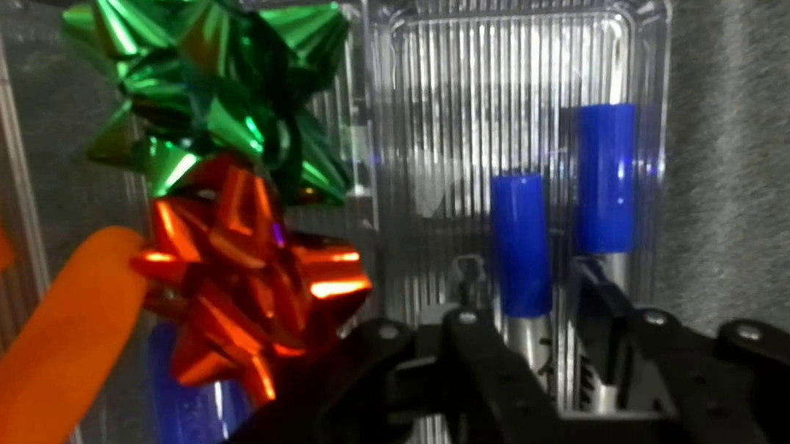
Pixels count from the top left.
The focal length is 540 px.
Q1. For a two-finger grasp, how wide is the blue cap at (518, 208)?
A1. 1.7 centimeters

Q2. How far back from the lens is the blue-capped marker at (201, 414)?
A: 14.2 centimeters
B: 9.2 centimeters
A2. A

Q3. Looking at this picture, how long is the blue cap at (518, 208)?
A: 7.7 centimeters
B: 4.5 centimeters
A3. B

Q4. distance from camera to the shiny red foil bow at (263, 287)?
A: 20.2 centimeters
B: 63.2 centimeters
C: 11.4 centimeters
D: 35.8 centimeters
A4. C

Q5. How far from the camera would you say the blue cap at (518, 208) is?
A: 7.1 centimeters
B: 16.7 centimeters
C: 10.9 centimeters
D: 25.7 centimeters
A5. B

